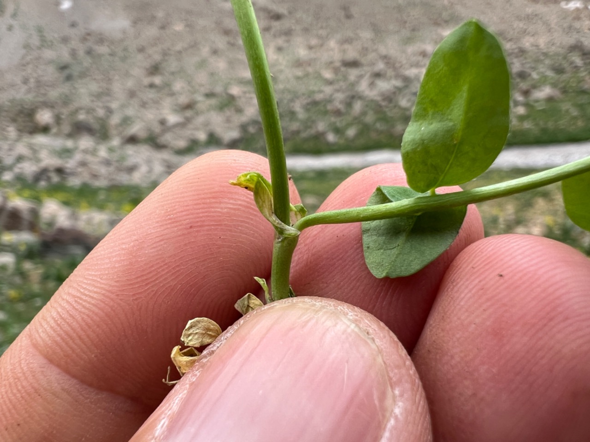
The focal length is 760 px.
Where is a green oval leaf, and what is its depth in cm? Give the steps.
Pixel: (458, 111)
Edges: (433, 187), (484, 28)
Apparent span = √((484 - 433)² + (187 - 28)²) = 167 px
Physical span ≈ 1.5 cm
Depth = focal length × physical span / apparent span = 760 × 1.5 / 167 = 6.8 cm
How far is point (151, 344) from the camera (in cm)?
9.0
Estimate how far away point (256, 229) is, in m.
0.09
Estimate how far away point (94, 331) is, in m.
0.09
